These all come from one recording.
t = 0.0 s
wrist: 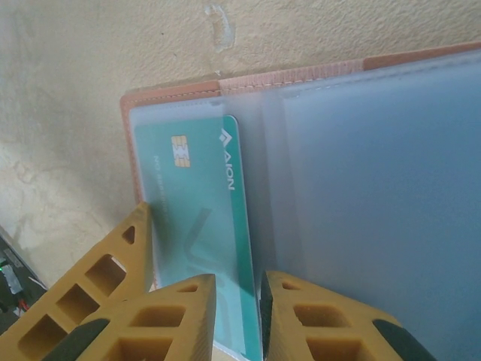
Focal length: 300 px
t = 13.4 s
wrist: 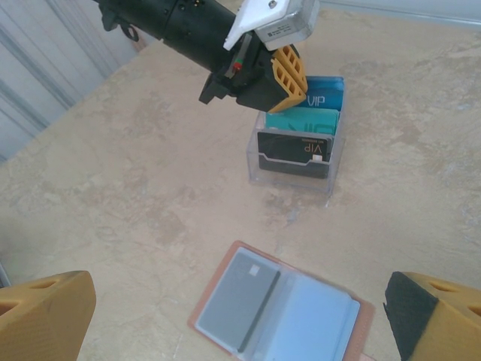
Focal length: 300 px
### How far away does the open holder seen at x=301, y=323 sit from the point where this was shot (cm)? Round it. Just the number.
28

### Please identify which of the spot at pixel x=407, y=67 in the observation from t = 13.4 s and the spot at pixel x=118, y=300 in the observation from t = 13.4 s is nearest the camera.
spot at pixel x=118, y=300 in the observation from t = 13.4 s

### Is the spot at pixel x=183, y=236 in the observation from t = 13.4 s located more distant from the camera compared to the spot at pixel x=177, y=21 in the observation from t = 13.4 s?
Yes.

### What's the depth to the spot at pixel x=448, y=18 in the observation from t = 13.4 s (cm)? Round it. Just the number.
47

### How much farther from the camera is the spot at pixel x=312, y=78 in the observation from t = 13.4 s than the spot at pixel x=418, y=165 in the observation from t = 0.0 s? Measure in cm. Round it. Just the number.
30

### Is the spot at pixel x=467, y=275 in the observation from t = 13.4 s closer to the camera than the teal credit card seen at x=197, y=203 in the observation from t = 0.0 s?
No.

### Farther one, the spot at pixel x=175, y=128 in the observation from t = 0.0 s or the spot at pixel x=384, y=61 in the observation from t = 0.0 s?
spot at pixel x=175, y=128 in the observation from t = 0.0 s

